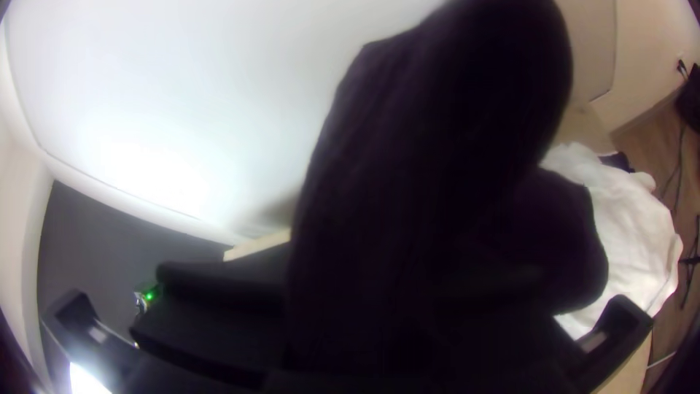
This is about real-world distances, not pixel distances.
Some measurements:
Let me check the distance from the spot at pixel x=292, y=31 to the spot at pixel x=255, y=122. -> 24.8cm.
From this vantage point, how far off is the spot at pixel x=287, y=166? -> 68.6cm.
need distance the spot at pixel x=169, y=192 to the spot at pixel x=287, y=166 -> 63.9cm.
